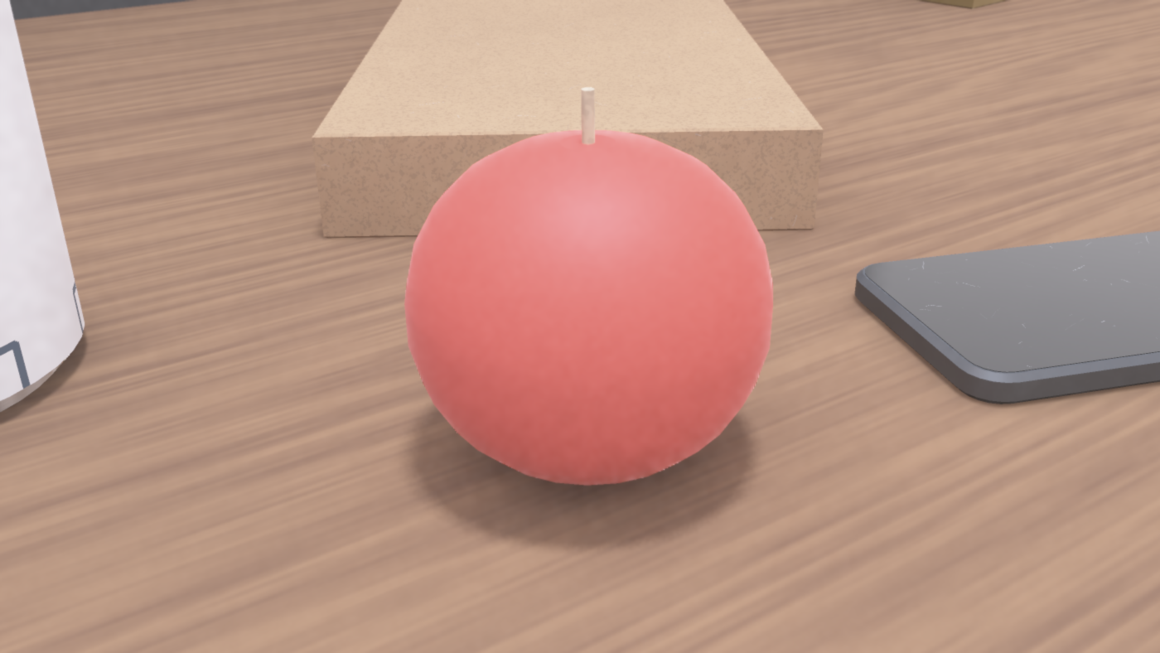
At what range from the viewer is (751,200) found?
345 mm

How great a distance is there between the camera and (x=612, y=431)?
19.5cm

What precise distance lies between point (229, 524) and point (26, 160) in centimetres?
9.9

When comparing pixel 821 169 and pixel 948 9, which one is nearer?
pixel 821 169

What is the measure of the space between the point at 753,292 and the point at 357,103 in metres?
0.205

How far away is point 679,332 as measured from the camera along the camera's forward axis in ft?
0.625

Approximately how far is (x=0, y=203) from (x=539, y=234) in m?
0.128

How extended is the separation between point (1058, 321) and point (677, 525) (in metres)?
0.122

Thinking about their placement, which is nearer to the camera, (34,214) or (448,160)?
(34,214)

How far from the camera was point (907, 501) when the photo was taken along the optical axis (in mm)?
220

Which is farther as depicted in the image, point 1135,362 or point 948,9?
point 948,9

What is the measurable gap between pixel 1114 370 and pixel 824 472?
0.079 meters

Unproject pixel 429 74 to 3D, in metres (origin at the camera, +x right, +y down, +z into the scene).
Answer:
(-0.054, -0.091, 0.398)

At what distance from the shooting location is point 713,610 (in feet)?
0.629

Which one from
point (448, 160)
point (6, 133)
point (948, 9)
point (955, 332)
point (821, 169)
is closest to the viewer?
point (6, 133)

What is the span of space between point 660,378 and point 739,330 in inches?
0.73

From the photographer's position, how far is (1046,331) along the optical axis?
0.878 ft

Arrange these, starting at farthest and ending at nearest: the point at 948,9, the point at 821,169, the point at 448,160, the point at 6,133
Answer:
the point at 948,9 > the point at 821,169 > the point at 448,160 > the point at 6,133

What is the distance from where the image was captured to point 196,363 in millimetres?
274

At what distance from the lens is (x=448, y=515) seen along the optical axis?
8.55 inches

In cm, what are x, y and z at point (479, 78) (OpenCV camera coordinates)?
(-3.6, -8.8, 39.3)

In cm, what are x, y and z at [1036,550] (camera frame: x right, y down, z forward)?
(8.5, 4.2, 20.6)

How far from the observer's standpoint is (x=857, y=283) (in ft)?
0.985
